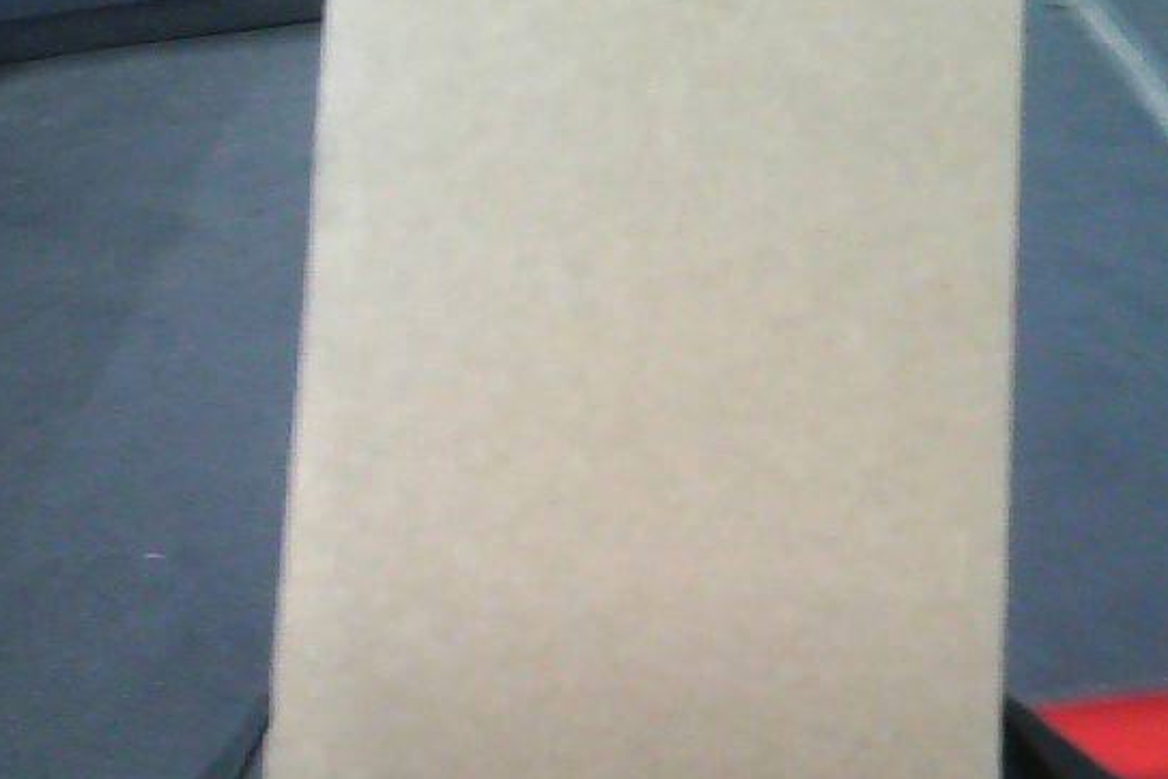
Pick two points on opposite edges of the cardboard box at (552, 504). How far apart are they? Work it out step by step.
Physical size ≈ 5.5 cm
Endpoints: (288, 497), (1006, 518)
Apparent size = sqrt((1006 - 288)^2 + (518 - 497)^2) = 718 px
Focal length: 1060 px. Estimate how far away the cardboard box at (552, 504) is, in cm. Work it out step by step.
Depth = focal length * physical size / apparent size = 1060 * 5.5 / 718 = 8.1 cm
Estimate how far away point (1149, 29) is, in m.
0.808
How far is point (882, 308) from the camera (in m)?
0.081
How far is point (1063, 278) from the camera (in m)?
0.606
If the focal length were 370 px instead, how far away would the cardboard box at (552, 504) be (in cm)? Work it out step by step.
Depth = focal length * physical size / apparent size = 370 * 5.5 / 718 = 2.8 cm
